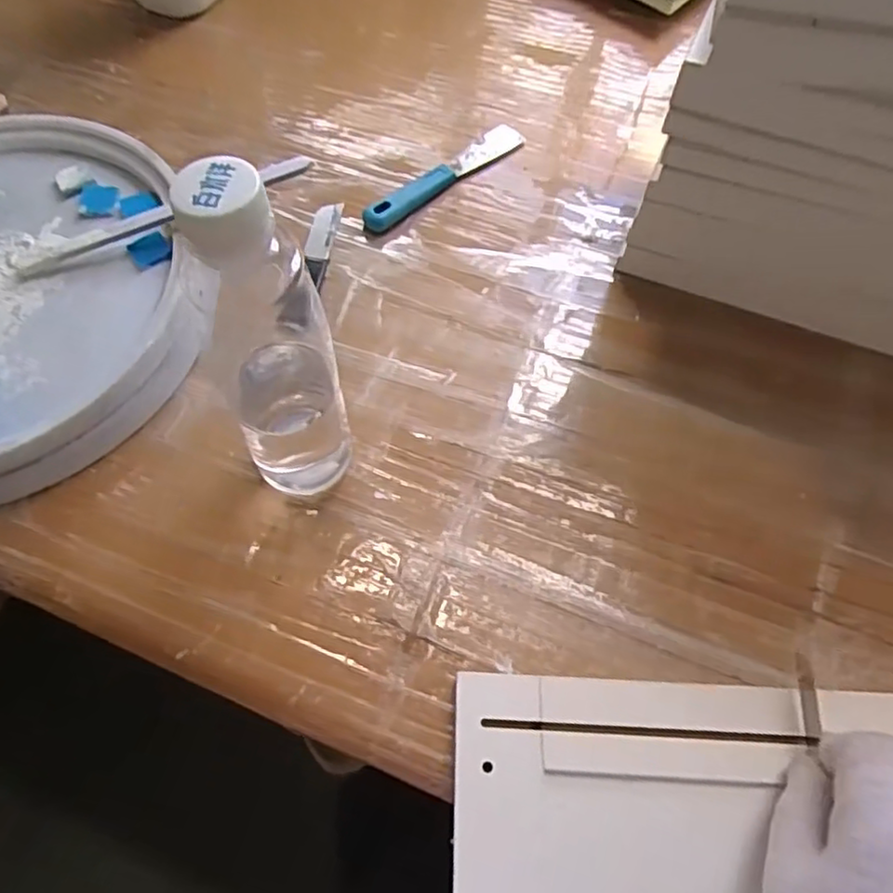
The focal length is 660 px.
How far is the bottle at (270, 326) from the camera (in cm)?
30.1
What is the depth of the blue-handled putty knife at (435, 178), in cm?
47.4
